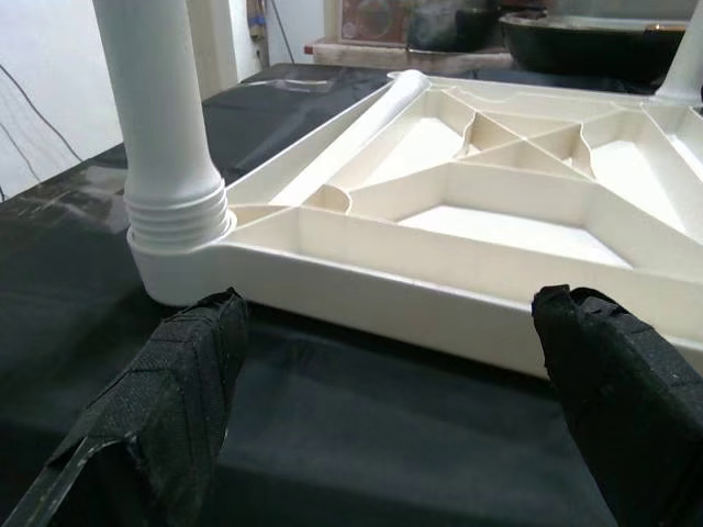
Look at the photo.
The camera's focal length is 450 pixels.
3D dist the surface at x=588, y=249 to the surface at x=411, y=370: 13.4 centimetres
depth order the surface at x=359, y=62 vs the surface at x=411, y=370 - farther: the surface at x=359, y=62
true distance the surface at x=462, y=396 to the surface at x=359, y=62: 104.5 centimetres
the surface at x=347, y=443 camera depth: 16.2 centimetres
